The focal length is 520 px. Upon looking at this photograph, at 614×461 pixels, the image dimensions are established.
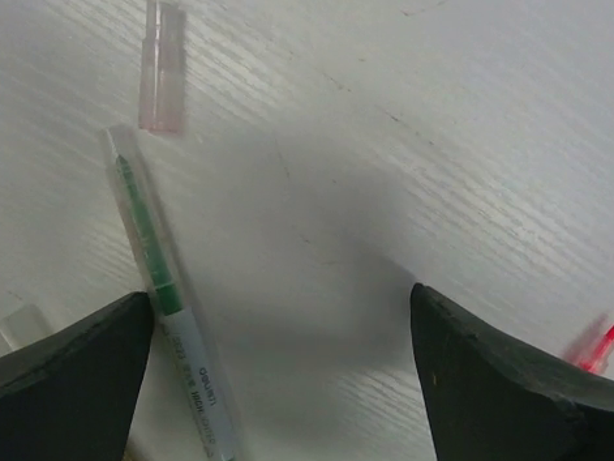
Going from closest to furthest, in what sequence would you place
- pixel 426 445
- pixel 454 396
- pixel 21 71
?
pixel 454 396, pixel 21 71, pixel 426 445

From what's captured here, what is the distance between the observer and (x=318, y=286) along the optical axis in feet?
0.492

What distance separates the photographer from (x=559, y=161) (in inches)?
5.74

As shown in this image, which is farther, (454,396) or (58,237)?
(58,237)

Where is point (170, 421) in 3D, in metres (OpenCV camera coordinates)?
(-0.042, 0.058, 0.156)

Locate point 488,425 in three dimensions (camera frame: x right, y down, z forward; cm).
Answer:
(3.1, 3.4, 8.9)

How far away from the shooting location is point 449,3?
13.7cm

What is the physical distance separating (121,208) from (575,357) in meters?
0.142

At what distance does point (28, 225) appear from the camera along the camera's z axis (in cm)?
14.3

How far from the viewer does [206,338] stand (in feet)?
0.497

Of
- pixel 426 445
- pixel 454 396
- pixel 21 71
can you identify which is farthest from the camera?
pixel 426 445

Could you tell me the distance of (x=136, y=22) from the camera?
135 millimetres

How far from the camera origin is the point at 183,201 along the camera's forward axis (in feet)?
0.473

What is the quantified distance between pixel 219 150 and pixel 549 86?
0.092 m

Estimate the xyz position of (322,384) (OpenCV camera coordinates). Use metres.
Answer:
(0.005, 0.047, 0.156)

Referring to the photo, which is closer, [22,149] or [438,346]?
[438,346]

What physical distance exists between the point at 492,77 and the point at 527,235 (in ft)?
0.151

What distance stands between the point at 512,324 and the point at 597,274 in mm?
29

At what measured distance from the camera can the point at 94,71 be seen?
5.38 inches

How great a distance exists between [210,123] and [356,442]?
105 millimetres

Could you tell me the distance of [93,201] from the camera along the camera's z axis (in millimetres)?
143

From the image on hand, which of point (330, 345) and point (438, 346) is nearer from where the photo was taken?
point (438, 346)

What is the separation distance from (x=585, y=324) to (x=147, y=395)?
0.134 metres
